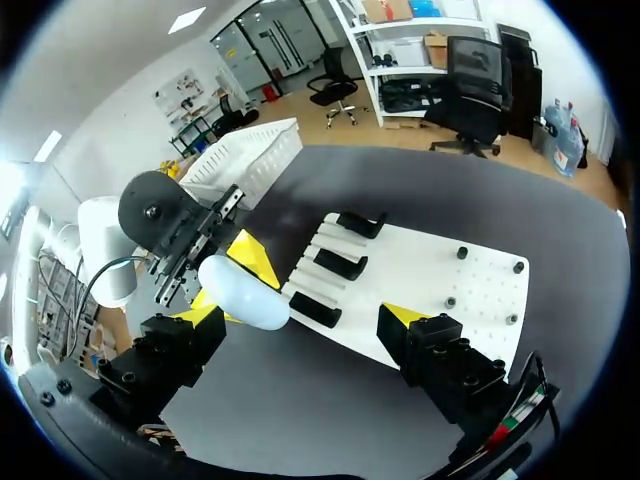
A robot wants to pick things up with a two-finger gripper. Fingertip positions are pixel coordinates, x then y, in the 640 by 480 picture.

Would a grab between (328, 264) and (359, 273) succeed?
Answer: No

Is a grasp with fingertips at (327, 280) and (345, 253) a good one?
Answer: Yes

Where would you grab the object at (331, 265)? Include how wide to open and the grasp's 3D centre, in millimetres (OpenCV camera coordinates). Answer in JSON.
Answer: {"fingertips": [[335, 284], [350, 253]], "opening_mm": 42, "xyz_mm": [42, 42, 247]}

